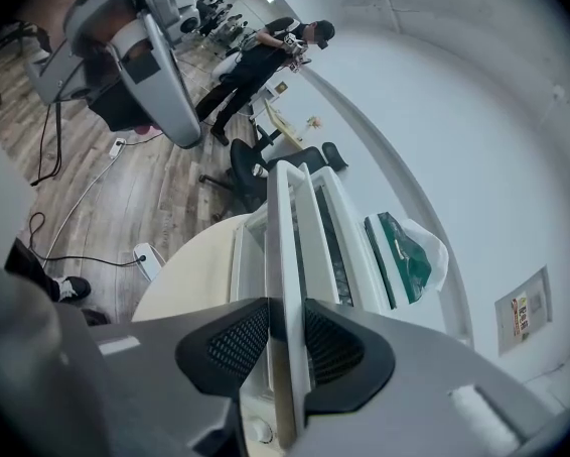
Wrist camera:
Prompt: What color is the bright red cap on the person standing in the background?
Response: The person's cap is not bright red; it is black or very dark.

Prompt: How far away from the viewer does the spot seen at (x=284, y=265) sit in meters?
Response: 0.113

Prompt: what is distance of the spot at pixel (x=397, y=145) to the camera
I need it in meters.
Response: 0.945

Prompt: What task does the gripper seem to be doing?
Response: Opening or closing a white drawer

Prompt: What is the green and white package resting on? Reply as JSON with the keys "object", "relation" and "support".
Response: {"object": "green and white package", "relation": "on", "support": "white drawer unit or box"}

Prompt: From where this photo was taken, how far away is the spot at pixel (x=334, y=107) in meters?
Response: 1.509

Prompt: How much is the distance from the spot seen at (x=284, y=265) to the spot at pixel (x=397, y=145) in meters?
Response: 1.399

